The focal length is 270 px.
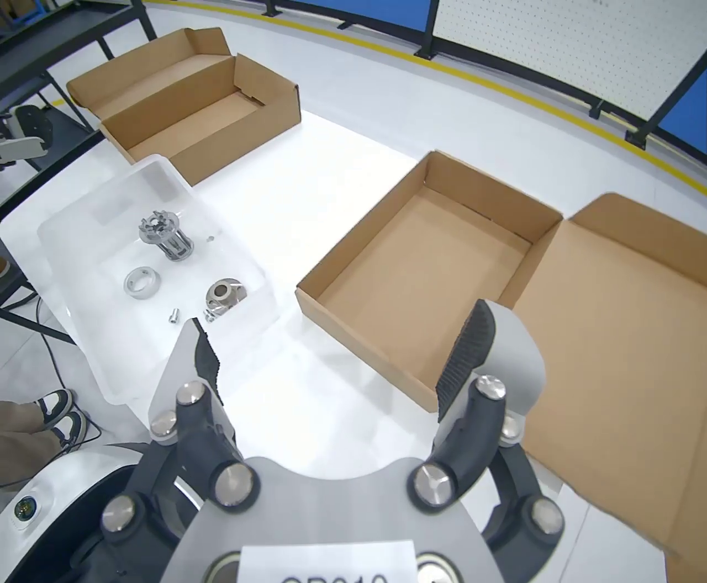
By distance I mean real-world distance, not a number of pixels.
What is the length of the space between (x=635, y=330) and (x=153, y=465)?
15.93 inches

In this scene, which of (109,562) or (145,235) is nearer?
(145,235)

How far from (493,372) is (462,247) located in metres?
0.353

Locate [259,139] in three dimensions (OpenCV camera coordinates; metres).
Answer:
(-0.169, -0.285, 0.498)

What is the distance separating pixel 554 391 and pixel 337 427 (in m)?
0.225

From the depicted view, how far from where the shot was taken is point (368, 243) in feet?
1.314

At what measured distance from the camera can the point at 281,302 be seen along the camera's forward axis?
0.367 meters

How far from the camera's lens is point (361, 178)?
1.513ft

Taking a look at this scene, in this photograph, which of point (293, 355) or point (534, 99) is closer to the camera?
point (293, 355)

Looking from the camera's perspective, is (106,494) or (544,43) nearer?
(106,494)

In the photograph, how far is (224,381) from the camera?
1.062ft

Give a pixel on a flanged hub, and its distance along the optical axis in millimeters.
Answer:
(223,292), 367 millimeters

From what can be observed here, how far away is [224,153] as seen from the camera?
470mm

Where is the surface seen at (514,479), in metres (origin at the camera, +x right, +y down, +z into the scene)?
(0.047, 0.054, 0.072)

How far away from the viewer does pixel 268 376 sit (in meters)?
0.326

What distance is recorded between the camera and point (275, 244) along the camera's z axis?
40.8 cm

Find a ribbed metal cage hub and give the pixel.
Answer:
(163, 234)

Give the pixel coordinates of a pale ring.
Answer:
[141, 283]

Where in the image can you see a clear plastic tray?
(83, 218)

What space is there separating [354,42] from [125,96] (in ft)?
6.038

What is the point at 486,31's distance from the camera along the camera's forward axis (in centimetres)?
134.1
